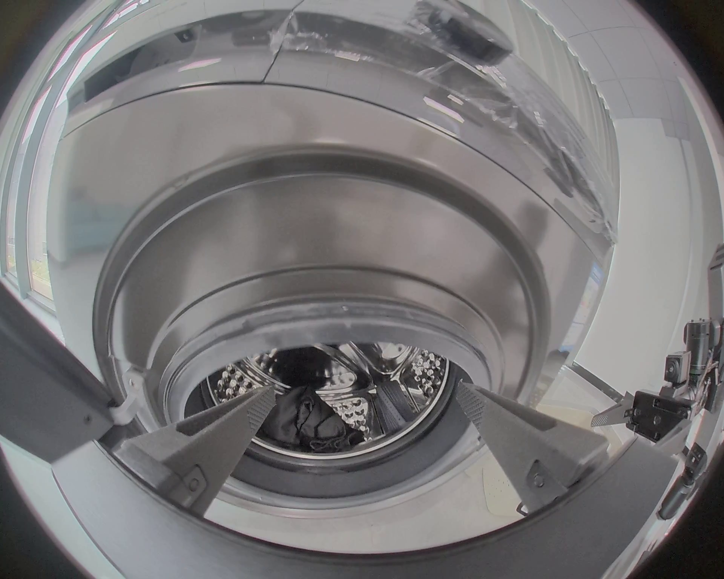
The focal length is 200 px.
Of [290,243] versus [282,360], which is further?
[282,360]

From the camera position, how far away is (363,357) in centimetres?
47.4

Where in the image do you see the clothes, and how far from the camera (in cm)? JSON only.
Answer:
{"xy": [305, 423], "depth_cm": 34.3}

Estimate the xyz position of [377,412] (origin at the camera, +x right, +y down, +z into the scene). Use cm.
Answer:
(4.1, 31.2, 44.2)

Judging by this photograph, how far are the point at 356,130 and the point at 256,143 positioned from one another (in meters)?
0.040

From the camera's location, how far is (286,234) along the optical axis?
0.271 feet

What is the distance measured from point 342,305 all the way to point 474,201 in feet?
0.283

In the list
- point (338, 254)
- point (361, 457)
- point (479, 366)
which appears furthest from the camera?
point (361, 457)

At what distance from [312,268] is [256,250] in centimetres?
2.8

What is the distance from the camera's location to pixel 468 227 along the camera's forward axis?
0.310 ft

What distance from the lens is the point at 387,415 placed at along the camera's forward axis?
400 millimetres

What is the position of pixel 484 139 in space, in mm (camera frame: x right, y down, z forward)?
(61, -74, 72)

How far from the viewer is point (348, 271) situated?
0.313 feet

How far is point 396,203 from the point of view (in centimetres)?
8.5

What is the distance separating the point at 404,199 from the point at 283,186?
54 millimetres

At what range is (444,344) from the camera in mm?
117

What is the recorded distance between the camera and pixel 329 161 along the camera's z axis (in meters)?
0.071

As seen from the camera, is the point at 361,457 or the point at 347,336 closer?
the point at 347,336
